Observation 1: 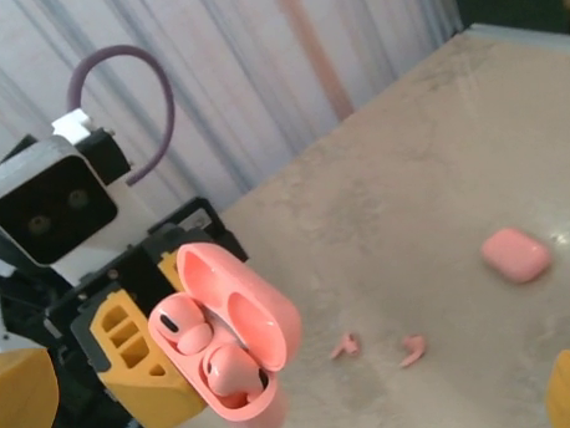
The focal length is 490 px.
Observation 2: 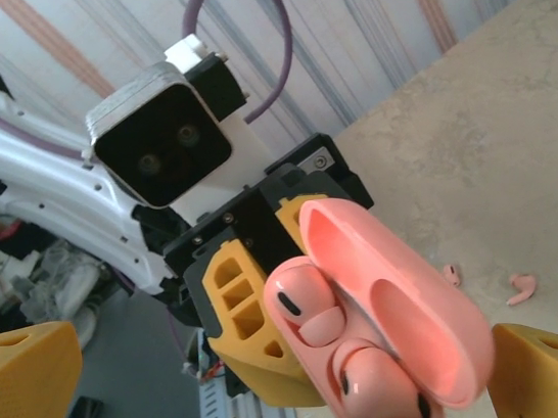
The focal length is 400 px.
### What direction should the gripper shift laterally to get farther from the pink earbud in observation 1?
right

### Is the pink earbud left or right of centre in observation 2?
right

